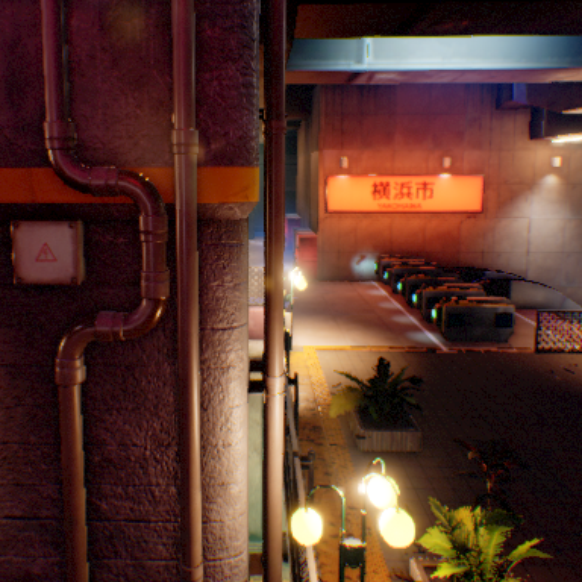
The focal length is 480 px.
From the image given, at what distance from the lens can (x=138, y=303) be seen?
4.49 metres

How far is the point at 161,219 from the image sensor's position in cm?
401

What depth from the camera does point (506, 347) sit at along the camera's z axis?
1453cm

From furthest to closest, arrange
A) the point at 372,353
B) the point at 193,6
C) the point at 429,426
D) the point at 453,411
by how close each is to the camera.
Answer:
the point at 372,353 → the point at 453,411 → the point at 429,426 → the point at 193,6

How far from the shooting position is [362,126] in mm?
20775

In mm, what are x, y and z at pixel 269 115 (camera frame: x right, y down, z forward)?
(-219, -1725, 4580)

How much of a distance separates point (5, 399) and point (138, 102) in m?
3.14

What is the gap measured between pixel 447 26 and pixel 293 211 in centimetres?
4031

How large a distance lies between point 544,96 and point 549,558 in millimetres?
15700

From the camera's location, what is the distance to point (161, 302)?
13.8 feet

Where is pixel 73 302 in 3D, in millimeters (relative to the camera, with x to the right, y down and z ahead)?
(-2062, 101, 4438)

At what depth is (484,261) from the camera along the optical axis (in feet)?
74.2

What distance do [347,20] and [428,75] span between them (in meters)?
6.18

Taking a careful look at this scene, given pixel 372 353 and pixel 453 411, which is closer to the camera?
pixel 453 411

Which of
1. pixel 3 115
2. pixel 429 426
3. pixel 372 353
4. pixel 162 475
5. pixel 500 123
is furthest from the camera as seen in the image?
pixel 500 123

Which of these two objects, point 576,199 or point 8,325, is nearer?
point 8,325

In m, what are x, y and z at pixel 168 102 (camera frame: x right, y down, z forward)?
(-1.07, -1.66, 4.00)

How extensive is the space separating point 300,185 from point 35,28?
26230 mm

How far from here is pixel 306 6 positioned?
7.72 meters

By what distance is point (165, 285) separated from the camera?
4.18 meters

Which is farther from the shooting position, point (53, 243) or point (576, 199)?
point (576, 199)

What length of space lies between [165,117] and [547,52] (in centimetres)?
1328

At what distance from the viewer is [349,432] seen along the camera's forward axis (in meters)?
9.74
